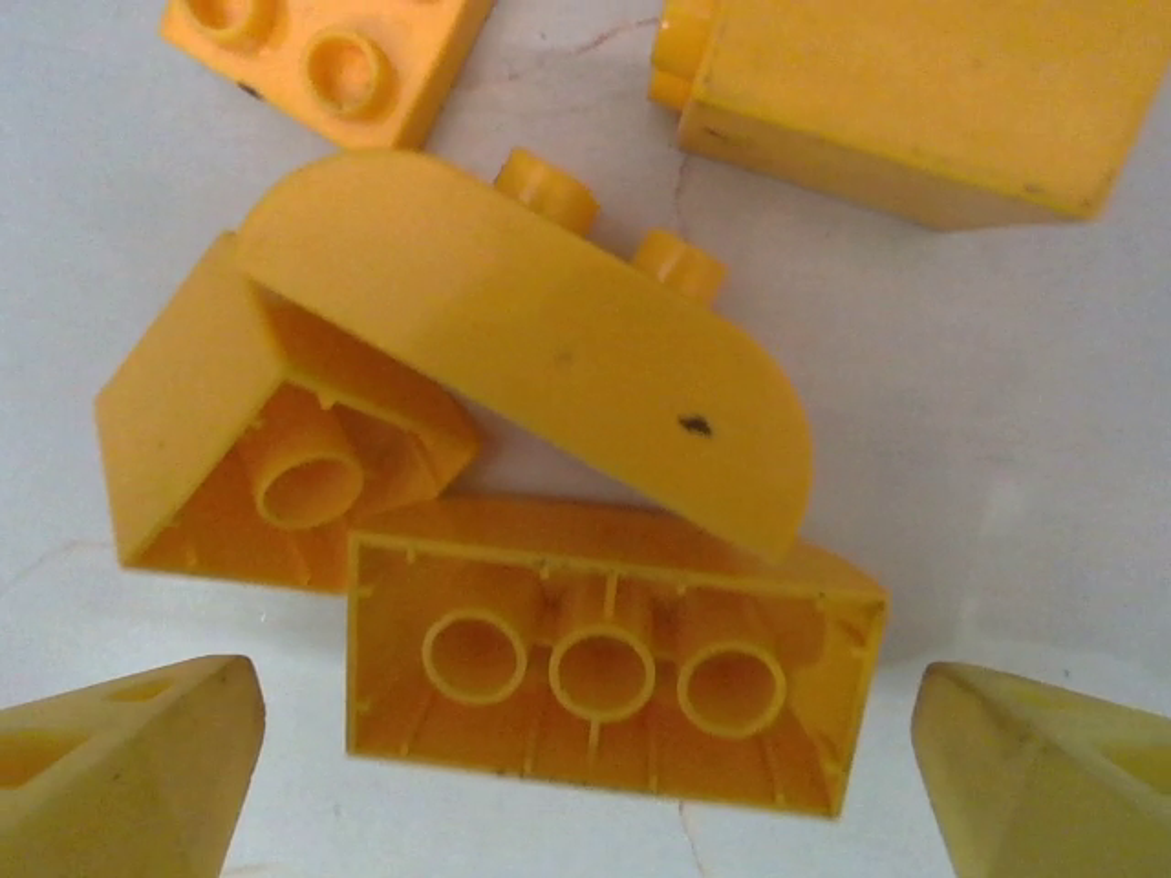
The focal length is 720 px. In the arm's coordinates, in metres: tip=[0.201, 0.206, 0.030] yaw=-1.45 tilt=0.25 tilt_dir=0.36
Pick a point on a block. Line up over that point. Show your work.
Block: pixel (582, 644)
Going straight down, the gripper lands at: (592, 696)
Error right in the image ≈ -0.002 m
Error up in the image ≈ 0.007 m
Image right, in the arm's axes = (cos(yaw), sin(yaw)) = (cos(-1.45), sin(-1.45)) = (0.121, -0.993)
Image up, in the arm's axes = (-sin(yaw), cos(yaw)) = (0.993, 0.121)
Move = error right * image right + error up * image up = -0.002 * (0.121, -0.993) + 0.007 * (0.993, 0.121) = (0.007, 0.003) m
New position = tip + move = (0.201, 0.206) + (0.007, 0.003) = (0.208, 0.209) m
Distance to move = sqrt(0.007^2 + 0.003^2) = 0.008 m
Lined up to begin with (within 0.02 m)? 0.008 < 0.02, so yes
